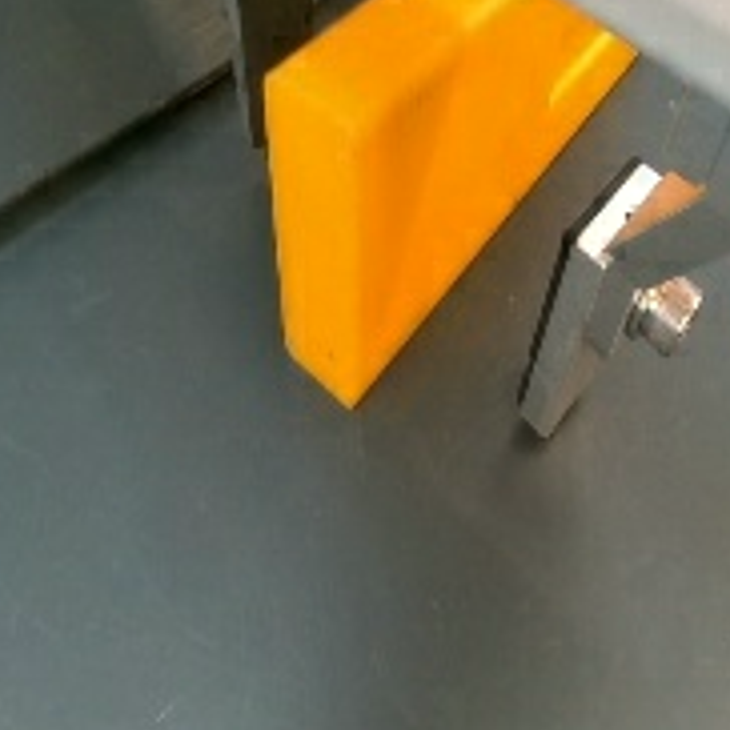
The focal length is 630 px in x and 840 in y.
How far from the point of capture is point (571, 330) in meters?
0.117

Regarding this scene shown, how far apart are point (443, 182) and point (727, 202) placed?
0.171 feet

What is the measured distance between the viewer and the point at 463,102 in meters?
0.119

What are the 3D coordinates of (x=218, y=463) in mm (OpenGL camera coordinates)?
(-30, -15, -128)

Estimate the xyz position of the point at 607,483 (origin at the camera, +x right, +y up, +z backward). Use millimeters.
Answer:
(49, -18, -128)

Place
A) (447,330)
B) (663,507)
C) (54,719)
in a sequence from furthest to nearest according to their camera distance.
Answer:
1. (447,330)
2. (663,507)
3. (54,719)

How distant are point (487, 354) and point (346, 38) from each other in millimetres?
63

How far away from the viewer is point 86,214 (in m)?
0.165

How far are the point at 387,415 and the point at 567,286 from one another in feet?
0.140

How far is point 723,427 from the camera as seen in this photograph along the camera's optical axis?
0.135 m

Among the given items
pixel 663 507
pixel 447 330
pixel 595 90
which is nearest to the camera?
pixel 663 507

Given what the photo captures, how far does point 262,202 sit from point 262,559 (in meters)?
0.079

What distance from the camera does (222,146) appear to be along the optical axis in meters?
0.180

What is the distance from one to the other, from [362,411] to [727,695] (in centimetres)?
7.7

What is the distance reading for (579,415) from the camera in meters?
0.136

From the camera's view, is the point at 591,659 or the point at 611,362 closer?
the point at 591,659

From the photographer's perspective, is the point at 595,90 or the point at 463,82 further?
the point at 595,90

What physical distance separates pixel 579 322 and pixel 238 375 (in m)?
0.072

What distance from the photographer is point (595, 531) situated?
0.122 metres

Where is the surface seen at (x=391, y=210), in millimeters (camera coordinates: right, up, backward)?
(5, 21, -113)

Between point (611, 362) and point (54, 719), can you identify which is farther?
point (611, 362)

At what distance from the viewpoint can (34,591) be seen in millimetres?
113

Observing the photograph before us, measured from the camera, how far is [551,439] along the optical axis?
132 millimetres
